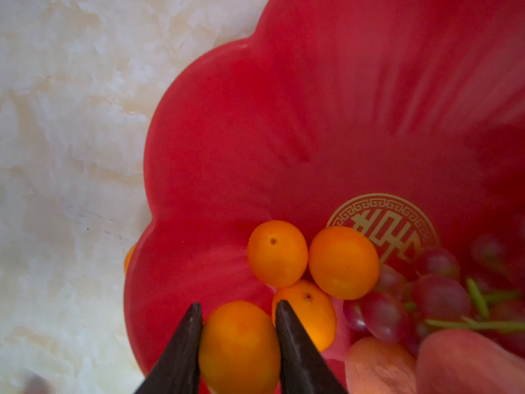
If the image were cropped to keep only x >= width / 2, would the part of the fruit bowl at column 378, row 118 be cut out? No.
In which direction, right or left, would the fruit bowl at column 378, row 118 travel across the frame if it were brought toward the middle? Left.
